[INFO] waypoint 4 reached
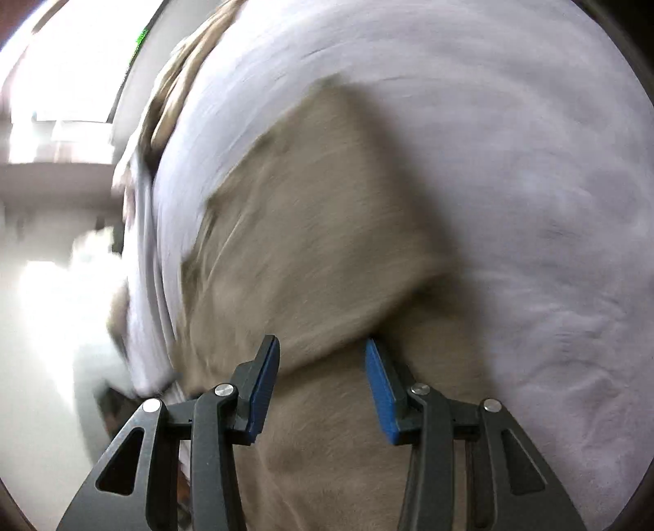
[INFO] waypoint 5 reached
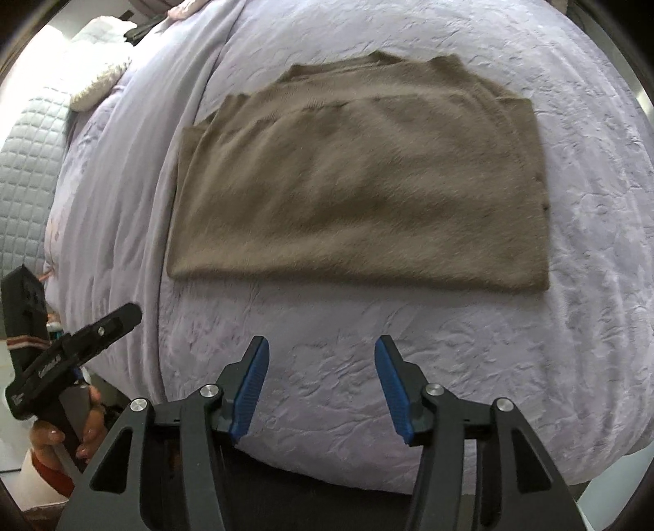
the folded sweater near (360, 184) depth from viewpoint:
208 mm
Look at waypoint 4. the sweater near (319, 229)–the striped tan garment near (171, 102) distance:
759 mm
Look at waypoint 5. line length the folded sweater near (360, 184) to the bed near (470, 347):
168 mm
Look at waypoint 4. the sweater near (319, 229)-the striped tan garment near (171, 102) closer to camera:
the sweater
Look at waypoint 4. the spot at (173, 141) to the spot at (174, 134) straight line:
28 mm
